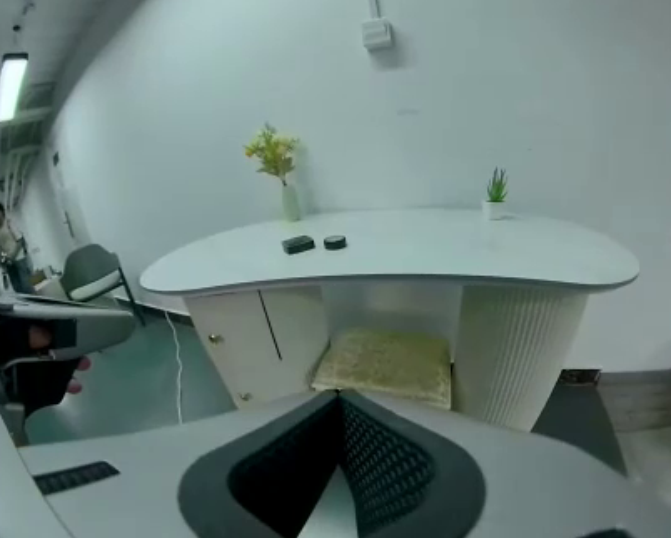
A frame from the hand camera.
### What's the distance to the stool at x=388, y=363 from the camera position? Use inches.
25.3 inches

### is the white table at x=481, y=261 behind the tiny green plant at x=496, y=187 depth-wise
No

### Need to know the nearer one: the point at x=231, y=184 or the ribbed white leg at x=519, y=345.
The ribbed white leg at x=519, y=345

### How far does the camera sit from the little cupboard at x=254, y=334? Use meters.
0.601 meters

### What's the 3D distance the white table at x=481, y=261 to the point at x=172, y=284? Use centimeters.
64.5 centimeters

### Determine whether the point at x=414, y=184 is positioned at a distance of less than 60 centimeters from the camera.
No

